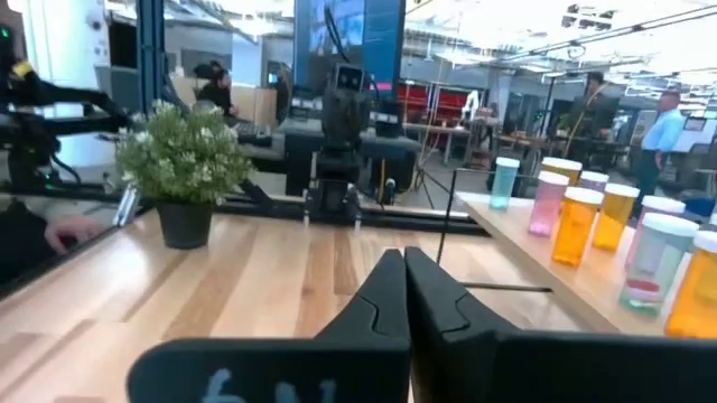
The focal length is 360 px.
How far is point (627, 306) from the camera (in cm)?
23.2
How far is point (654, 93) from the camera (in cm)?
423.9
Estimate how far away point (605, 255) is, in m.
0.320
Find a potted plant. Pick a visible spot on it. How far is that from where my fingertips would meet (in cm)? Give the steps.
Where the fingertips would meet: at (397, 266), depth ~ 10.9 cm
Potted plant: at (183, 161), depth ~ 49.6 cm
Forward = object depth - fingertip depth = 49.6 - 10.9 = 38.7 cm
Right of the fingertips ~ -25.6 cm
Down from the fingertips ~ -7.7 cm
Straight-line distance = sqrt(forward**2 + right**2 + down**2) = sqrt(38.7**2 + (-25.6)**2 + (-7.7)**2) = 47.0 cm
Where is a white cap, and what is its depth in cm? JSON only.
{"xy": [663, 223], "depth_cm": 22.3}
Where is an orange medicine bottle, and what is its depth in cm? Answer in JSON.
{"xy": [692, 317], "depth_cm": 20.4}
